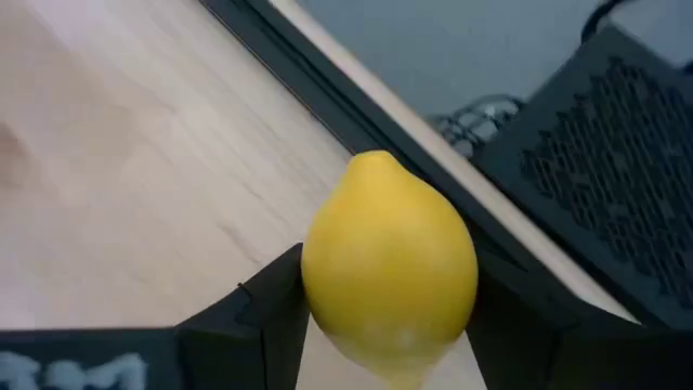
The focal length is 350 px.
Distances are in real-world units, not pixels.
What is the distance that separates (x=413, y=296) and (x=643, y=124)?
0.489 metres

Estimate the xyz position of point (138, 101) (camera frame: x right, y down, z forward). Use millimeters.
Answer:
(-94, -42, 157)

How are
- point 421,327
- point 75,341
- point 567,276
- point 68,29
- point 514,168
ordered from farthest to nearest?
point 514,168, point 68,29, point 567,276, point 421,327, point 75,341

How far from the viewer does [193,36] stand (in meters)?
0.157

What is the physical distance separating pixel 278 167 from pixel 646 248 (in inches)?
17.57

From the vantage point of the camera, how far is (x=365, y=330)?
72 mm

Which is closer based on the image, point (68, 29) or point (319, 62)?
point (319, 62)

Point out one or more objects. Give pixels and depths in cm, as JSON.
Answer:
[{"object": "yellow lemon", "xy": [391, 260], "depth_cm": 7.1}]

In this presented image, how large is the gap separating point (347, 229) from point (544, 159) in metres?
0.422

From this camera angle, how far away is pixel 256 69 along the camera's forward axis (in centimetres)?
15.2

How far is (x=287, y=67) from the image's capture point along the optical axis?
147 mm

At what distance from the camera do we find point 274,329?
0.066 metres

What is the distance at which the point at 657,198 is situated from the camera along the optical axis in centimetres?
39.6

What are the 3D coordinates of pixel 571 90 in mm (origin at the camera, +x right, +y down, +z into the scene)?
(275, -128, 427)

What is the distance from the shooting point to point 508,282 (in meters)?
0.075

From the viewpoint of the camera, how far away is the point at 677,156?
0.399 metres

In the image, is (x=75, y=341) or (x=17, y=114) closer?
(x=75, y=341)

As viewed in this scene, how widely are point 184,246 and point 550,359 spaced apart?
5.30 inches
